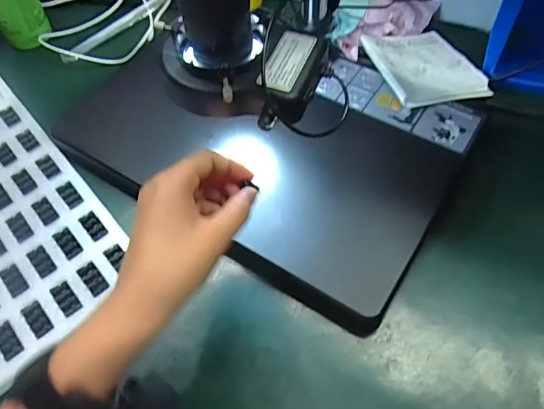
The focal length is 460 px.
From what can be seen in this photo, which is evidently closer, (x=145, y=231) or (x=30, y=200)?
(x=145, y=231)

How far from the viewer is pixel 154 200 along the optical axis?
27.3 centimetres

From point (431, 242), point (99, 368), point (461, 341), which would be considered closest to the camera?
point (99, 368)

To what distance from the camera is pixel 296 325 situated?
37.0cm

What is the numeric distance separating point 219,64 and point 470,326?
0.275 meters

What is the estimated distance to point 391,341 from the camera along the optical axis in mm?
358

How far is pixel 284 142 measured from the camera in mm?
445

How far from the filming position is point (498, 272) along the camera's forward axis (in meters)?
0.383

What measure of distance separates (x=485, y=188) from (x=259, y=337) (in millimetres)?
245

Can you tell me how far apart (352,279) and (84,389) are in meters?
0.208

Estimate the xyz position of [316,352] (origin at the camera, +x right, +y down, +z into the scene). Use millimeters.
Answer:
(35, 116, 357)

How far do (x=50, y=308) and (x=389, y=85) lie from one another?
1.233 feet

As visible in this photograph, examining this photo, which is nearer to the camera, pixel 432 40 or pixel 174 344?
pixel 174 344

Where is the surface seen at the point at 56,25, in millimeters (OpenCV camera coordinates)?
(-278, -231, 589)

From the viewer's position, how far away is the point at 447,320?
0.363m

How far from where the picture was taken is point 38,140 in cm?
47.5

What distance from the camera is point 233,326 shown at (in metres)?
0.372

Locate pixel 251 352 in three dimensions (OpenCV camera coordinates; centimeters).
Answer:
(-1.6, 11.7, 36.0)

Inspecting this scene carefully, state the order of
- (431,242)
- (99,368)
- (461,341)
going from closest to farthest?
(99,368) < (461,341) < (431,242)

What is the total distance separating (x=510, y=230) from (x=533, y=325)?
0.285 ft

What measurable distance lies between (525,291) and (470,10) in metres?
0.342

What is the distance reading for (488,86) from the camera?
0.473 metres
